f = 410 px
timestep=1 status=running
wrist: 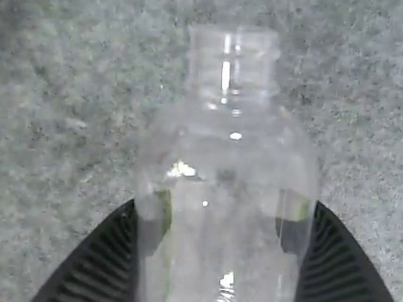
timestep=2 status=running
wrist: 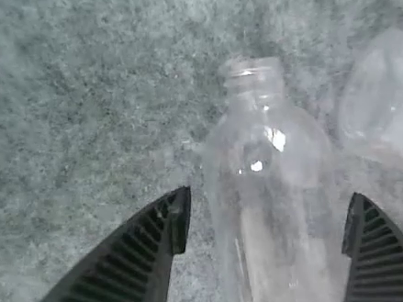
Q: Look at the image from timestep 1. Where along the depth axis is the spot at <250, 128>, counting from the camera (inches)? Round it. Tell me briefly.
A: 6 in or so.
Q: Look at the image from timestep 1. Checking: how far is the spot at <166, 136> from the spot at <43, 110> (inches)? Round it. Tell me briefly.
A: About 2 in apart.
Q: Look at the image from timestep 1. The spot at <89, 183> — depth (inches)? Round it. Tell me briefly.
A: Looks like 6 in.
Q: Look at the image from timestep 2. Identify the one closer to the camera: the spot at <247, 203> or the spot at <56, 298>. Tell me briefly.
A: The spot at <56, 298>, by the look of it.
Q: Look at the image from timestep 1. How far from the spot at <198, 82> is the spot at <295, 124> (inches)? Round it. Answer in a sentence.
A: The distance is about 2 in.
